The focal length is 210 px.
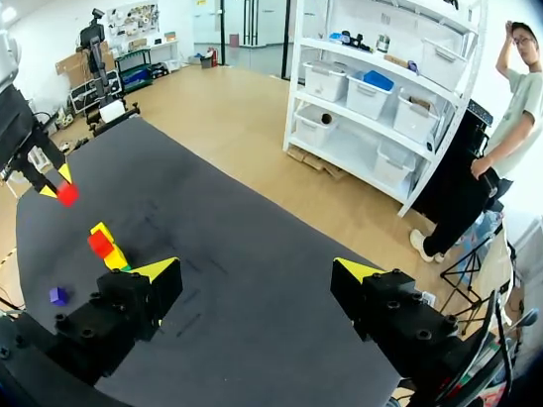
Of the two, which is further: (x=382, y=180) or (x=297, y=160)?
(x=297, y=160)

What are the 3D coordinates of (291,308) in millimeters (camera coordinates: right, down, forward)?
(35, 178, 322)

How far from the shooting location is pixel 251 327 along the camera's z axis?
0.297 meters

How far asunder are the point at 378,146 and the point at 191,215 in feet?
5.591

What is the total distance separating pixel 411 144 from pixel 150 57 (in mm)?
3975

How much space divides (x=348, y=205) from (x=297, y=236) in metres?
1.111

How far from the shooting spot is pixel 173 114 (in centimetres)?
208.3

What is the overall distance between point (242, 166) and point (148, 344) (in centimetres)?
144.5

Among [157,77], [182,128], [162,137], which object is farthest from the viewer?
[157,77]

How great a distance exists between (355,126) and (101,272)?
6.324 ft

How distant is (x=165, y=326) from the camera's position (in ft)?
0.907

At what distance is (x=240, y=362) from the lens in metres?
0.255

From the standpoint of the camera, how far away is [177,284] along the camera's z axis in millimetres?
107

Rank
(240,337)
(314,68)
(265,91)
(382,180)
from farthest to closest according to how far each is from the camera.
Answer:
(265,91), (382,180), (314,68), (240,337)

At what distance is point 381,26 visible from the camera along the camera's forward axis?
3.078ft

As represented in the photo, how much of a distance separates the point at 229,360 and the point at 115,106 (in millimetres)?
2620

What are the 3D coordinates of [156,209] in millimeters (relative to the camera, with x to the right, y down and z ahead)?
(-262, 17, 428)

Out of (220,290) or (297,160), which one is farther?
(297,160)

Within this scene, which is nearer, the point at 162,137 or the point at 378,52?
the point at 162,137

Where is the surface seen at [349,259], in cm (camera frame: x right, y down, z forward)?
(15.4, 11.3, 38.6)

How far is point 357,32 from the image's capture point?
1.084 meters

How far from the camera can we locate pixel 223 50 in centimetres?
308.1

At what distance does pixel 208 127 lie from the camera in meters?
1.927
